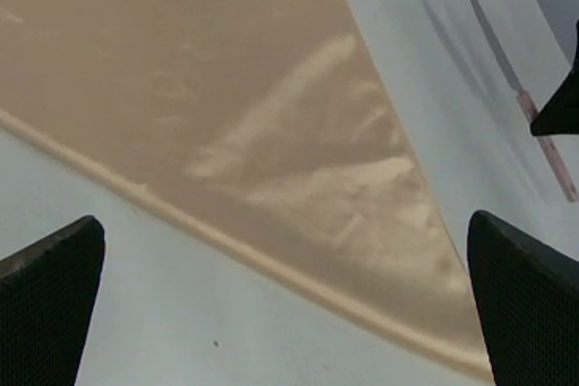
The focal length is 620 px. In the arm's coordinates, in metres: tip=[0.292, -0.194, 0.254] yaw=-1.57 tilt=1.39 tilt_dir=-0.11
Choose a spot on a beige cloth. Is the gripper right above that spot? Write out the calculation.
Beige cloth: at (173, 48)
Where the gripper would land: (59, 361)
Gap right in the image ~ 0.042 m
Gap up in the image ~ 0.219 m
Image right, in the arm's axes = (cos(yaw), sin(yaw)) = (cos(-1.57), sin(-1.57)) = (0.001, -1.000)
Image up, in the arm's axes = (-sin(yaw), cos(yaw)) = (1.000, 0.001)
Move = gap right * image right + gap up * image up = 0.042 * (0.001, -1.000) + 0.219 * (1.000, 0.001) = (0.219, -0.042) m
New position = tip + move = (0.292, -0.194) + (0.219, -0.042) = (0.511, -0.236) m
Distance to move = sqrt(0.219**2 + (-0.042)**2) = 0.223 m
Lined up (within 0.02 m)? 0.223 >= 0.02, so no
